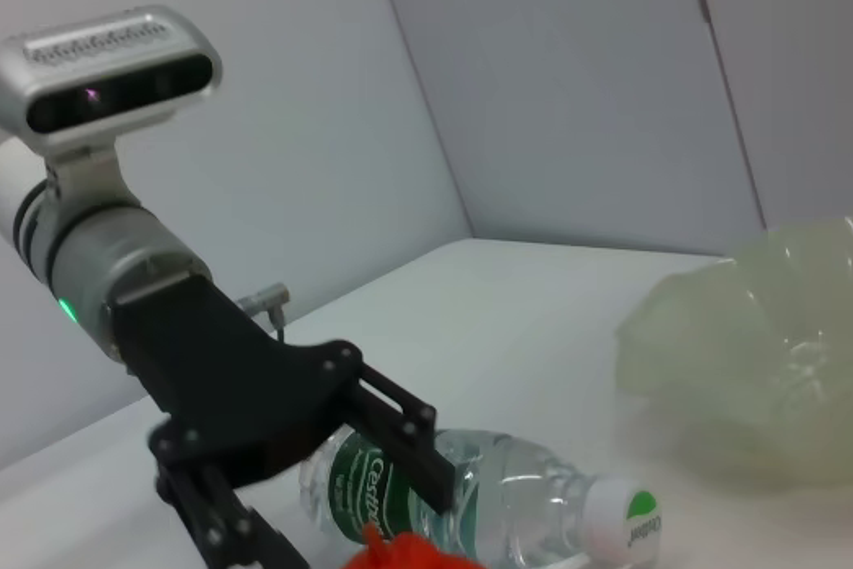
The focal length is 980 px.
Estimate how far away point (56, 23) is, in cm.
83.8
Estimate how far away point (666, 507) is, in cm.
44.1
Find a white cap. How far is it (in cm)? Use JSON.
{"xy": [620, 511], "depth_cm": 37.6}
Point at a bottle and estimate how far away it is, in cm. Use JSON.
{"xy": [525, 511], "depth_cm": 40.2}
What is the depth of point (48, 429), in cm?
87.6
